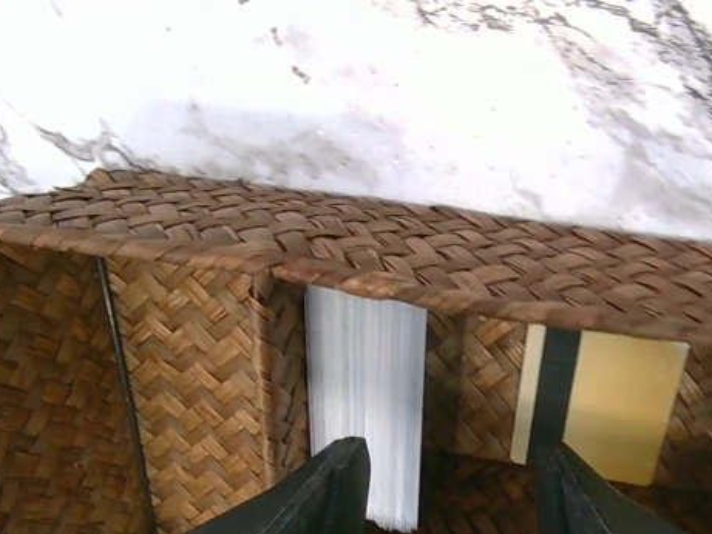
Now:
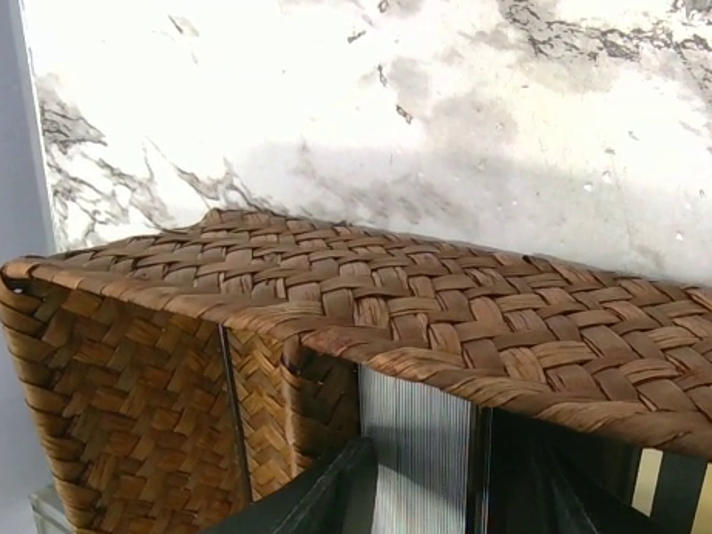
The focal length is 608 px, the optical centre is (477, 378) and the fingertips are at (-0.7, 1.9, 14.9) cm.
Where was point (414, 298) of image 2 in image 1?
[358, 237]
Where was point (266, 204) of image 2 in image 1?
[152, 164]
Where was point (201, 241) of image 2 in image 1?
[108, 198]
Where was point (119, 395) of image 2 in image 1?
[9, 367]
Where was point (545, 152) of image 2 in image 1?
[438, 109]
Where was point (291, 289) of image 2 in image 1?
[241, 232]
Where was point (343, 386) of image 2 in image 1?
[293, 320]
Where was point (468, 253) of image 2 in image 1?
[382, 205]
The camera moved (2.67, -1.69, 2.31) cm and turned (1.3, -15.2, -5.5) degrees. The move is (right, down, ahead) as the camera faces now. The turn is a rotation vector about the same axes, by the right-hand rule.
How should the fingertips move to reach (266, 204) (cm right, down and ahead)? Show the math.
Same point in image 1: (152, 164)
Lens distortion: small
Corrected for the turn = (152, 164) rotated by (-1.3, 15.2, 5.5) degrees = (357, 178)
Shift in x = 357 − 266 = 91 px
Pixels from centre = 357 − 477 = -120 px
Depth = (focal length × move right − pixels from centre × move ahead) / shift = (608 × 2.67 − (-120) × 2.31) / 91 = (1623.36 − (-277.2)) / 91 = 1900.56 / 91 = 20.9 cm
Right of the camera = (x − centre x) × depth / focal length = (266 − 477) × 20.9 / 608 = -7.3 cm
Down from the camera = (y − centre y) × depth / focal length = (204 − 378) × 20.9 / 608 = -6.0 cm
Offset = (right, down, depth) − fingertips = (-7.3, -6.0, 20.9) − (-0.7, 1.9, 14.9) = (-6.6, -7.9, 6.0) cm
Between the fingers? no
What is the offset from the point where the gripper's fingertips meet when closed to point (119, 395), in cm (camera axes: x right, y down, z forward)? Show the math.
Same point in image 1: (9, 367)
Lens distortion: small
Corrected for the turn = (9, 367) rotated by (-1.3, 15.2, 5.5) degrees = (229, 350)
Shift in x = 229 − 119 = 110 px
Pixels from centre = 229 − 477 = -248 px
Depth = (focal length × move right − pixels from centre × move ahead) / shift = (608 × 2.67 − (-248) × 2.31) / 110 = (1623.36 − (-572.88)) / 110 = 2196.24 / 110 = 20.0 cm
Right of the camera ≈ -12.0 cm
Down from the camera ≈ 0.6 cm
Offset = (right, down, depth) − fingertips = (-12.0, 0.6, 20.0) − (-0.7, 1.9, 14.9) = (-11.3, -1.3, 5.1) cm
Between the fingers? no
